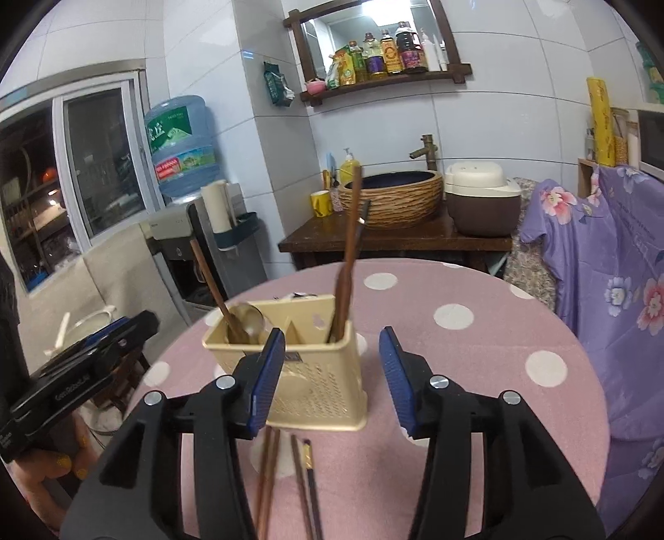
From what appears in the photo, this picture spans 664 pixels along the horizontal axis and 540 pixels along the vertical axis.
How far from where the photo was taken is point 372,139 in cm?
103.5

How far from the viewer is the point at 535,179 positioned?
2.645 ft

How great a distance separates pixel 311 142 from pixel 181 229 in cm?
72.1

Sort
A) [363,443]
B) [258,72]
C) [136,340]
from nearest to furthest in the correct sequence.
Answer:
[136,340]
[363,443]
[258,72]

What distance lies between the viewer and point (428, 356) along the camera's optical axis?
1.099 ft

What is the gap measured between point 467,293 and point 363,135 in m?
0.891

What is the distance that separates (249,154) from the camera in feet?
2.821

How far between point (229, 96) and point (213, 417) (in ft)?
3.457

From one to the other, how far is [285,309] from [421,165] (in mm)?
996

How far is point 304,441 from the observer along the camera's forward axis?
0.253 m

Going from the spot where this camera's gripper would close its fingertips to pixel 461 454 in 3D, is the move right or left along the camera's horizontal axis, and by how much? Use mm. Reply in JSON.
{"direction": "right", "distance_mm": 32}

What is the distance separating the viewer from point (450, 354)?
1.072ft

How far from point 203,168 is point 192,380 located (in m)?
0.747

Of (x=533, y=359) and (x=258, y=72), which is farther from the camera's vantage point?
(x=258, y=72)

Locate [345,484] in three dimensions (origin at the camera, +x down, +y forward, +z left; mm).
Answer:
(226, 197, -13)

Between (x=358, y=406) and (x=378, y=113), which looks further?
(x=378, y=113)

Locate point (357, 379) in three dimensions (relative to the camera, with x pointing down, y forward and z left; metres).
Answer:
(0.109, 0.233, -0.025)

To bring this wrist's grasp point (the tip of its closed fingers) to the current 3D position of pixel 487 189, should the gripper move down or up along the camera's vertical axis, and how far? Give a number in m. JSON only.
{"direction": "up", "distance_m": 0.235}

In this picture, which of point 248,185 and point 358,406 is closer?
point 358,406

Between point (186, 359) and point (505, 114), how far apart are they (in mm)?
1340

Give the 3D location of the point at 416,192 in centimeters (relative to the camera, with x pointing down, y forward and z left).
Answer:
(-22.5, 70.9, -25.0)

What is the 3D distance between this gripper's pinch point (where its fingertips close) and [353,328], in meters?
0.089

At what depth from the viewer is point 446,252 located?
2.371 ft

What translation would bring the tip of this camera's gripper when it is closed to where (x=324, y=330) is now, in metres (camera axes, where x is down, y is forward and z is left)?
(0.029, 0.136, 0.010)

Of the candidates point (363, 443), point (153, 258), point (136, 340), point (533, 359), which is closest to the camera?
point (136, 340)

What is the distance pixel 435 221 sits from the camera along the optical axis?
2.597ft

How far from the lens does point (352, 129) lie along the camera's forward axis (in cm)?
104.5
